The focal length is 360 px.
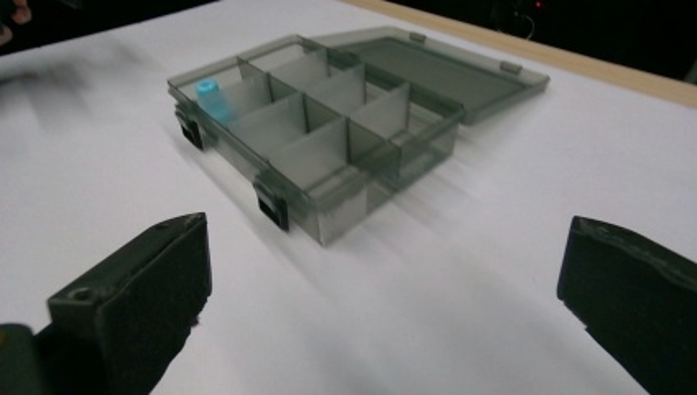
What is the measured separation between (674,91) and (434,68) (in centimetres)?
20.7

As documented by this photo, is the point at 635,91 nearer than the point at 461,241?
No

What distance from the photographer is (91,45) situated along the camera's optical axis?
472 mm

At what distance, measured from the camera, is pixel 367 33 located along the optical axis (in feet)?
1.38

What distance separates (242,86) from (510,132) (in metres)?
0.21

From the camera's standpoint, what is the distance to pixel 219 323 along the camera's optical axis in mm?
181

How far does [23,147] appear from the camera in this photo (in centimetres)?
30.7

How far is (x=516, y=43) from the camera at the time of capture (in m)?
0.41

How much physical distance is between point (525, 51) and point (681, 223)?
0.833 ft

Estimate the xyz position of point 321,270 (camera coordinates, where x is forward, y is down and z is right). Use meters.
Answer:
(0.200, 0.041, -0.015)

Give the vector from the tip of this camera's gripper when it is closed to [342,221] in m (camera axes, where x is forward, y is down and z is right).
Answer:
(0.096, 0.007, -0.012)

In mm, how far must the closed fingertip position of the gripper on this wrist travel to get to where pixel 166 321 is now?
64

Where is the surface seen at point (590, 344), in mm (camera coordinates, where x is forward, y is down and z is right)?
(163, 68, 112)

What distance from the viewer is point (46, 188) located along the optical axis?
0.27 meters

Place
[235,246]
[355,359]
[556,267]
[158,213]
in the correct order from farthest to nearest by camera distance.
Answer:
[158,213]
[235,246]
[556,267]
[355,359]

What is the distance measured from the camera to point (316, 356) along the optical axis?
6.55 inches

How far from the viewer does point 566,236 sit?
0.21 m

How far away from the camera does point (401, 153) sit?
0.21 metres

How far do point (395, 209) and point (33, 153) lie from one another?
306mm

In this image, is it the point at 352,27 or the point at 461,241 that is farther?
the point at 352,27

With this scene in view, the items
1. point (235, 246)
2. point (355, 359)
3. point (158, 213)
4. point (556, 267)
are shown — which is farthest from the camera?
point (158, 213)

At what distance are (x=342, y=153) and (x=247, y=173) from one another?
67mm

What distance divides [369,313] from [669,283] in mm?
134

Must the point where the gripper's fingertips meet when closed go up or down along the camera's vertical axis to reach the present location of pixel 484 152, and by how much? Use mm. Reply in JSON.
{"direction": "up", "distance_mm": 40}

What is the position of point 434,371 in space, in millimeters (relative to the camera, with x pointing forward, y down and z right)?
(158, 77, 39)

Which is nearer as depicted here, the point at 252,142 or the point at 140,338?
the point at 140,338

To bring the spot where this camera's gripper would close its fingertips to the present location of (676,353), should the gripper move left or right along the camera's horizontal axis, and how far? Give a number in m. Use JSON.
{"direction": "right", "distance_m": 0.049}
